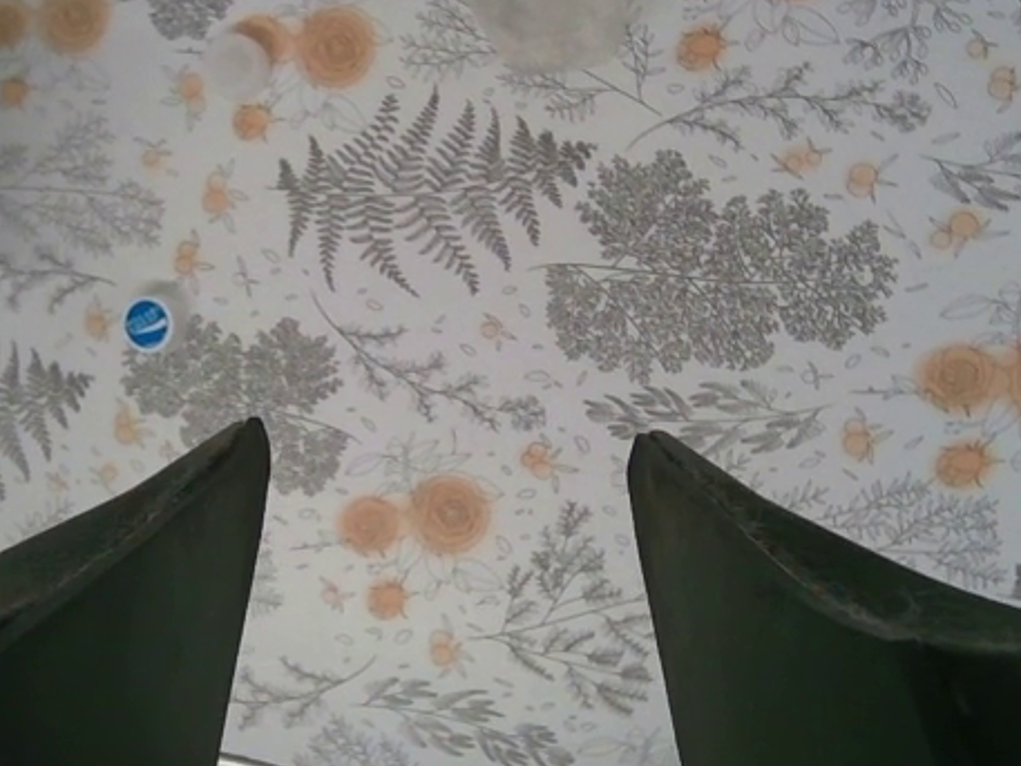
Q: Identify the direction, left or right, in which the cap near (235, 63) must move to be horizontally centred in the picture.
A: right
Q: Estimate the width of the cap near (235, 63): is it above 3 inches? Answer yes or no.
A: no
